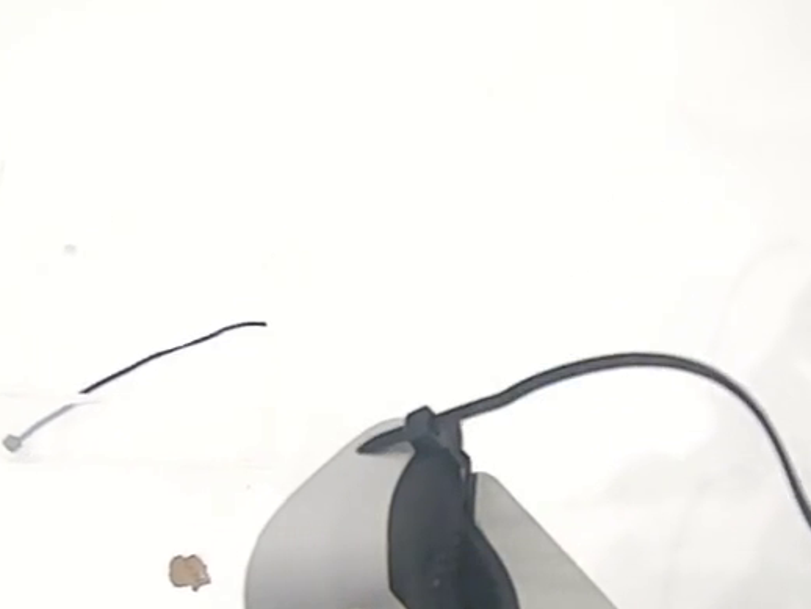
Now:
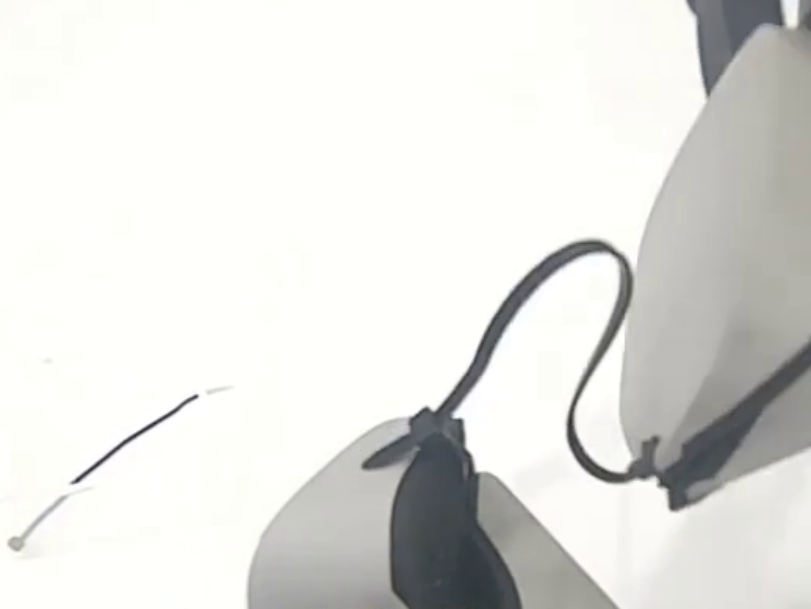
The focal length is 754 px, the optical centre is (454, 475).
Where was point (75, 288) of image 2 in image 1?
[113, 181]
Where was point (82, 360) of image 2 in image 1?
[111, 261]
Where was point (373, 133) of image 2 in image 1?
[454, 100]
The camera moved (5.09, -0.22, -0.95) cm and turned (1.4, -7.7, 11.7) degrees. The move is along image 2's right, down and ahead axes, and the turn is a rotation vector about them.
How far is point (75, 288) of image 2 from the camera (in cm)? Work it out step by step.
Match in image 1: (113, 181)
Lens distortion: too large to triangulate
Depth ~ 32.9 cm
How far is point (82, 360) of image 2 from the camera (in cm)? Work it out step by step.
Match in image 1: (111, 261)
Lens distortion: small
Without the rotation = (111, 261) rotated by (-1.4, 7.7, -11.7) degrees = (196, 351)
Shift in x = 196 - 82 = 114 px
Pixels from centre = 196 - 454 = -258 px
Depth = (focal length * move right - pixels from centre * move ahead) / shift = (754 * 5.09 - (-258) * (-0.95)) / 114 = (3837.86 - 245.1) / 114 = 3592.76 / 114 = 31.5 cm
